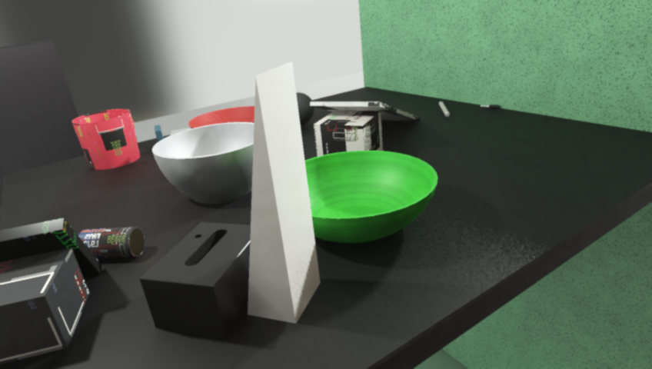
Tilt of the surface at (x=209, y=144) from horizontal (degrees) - 73 deg
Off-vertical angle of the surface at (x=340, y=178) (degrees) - 38 deg
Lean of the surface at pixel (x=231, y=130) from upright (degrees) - 6 deg
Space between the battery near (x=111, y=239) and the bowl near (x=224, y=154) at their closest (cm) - 9 cm
